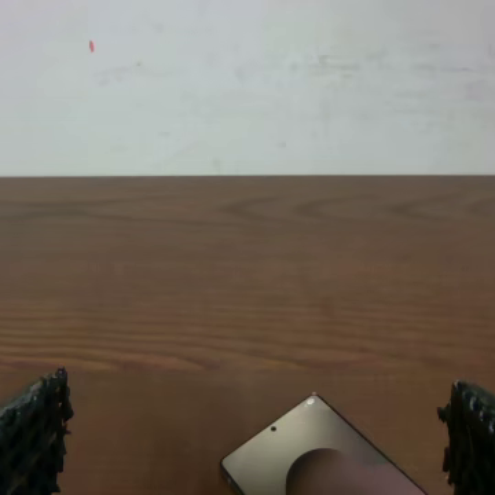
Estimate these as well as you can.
Relative to the gripper's current aim, how far over and up or down is the phone seen at column 311, row 455? (in inches)
Roughly 1.0in right and 5.8in down.
How much approach distance remains between the fingertips and the phone seen at column 311, row 455? (in inches)
The phone seen at column 311, row 455 is 4.1in ahead.
